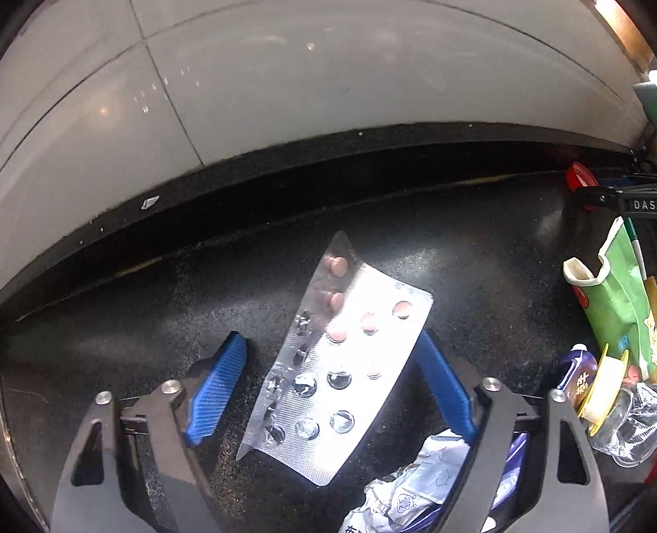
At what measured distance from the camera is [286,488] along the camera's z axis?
0.09m

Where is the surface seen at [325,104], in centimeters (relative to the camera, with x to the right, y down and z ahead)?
(-0.1, -7.0, 9.6)

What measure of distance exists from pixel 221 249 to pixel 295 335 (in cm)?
6.8

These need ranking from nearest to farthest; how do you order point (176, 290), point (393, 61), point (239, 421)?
point (393, 61)
point (239, 421)
point (176, 290)

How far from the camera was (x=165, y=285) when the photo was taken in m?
0.13

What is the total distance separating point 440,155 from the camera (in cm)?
12.4

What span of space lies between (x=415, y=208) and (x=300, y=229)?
0.07 meters

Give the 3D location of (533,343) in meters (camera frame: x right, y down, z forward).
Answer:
(0.119, 0.045, 0.111)

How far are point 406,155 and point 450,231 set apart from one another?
2.04 inches

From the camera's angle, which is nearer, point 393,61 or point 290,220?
point 393,61

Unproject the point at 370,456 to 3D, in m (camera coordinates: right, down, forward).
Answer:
(0.020, 0.089, 0.096)

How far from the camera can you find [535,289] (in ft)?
0.41

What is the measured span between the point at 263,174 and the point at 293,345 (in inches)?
2.97

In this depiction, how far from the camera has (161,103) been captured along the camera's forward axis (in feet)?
0.23

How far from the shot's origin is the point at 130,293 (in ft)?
0.42

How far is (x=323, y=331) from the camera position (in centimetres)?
10.7

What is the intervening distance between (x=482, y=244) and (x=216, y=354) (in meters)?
0.15

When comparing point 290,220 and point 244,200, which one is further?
point 290,220

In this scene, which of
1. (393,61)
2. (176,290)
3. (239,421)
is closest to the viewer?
(393,61)

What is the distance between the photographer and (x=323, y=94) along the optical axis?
0.298ft

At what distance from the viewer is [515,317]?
118 millimetres

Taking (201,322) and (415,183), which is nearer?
(201,322)

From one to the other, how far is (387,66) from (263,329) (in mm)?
132
